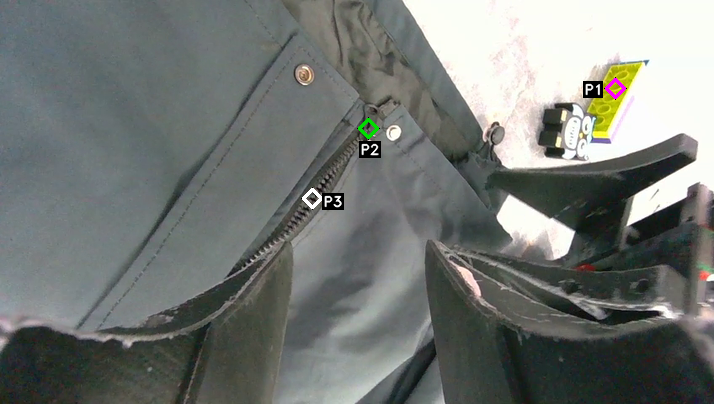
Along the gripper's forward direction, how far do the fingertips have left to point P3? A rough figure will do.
About 60 millimeters

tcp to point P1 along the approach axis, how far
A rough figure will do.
About 263 millimeters

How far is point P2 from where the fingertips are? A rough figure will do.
About 108 millimeters

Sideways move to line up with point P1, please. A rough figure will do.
Right: 278 millimeters

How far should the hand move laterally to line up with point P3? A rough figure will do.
Left: 27 millimeters

